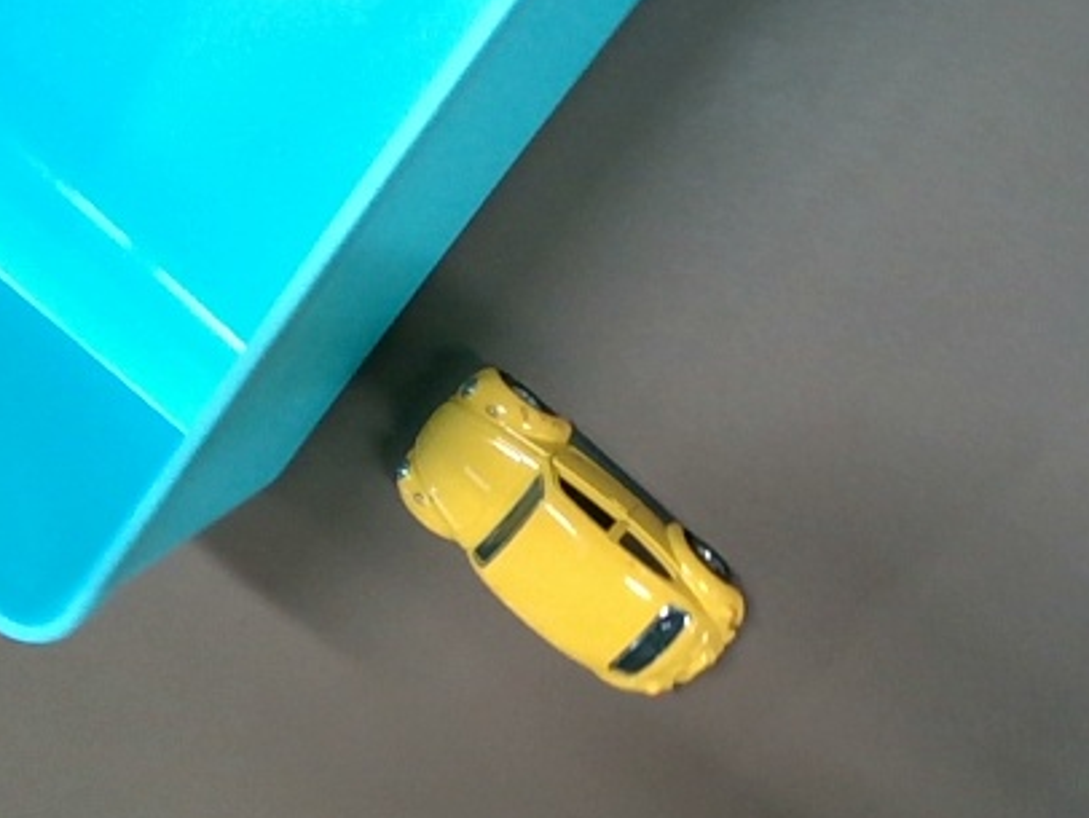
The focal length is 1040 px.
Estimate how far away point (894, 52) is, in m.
0.264
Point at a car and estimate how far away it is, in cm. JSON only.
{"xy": [569, 543], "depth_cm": 27.8}
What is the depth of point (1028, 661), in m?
0.306
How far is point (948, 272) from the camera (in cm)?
27.8
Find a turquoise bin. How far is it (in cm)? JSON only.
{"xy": [146, 148], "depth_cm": 29.4}
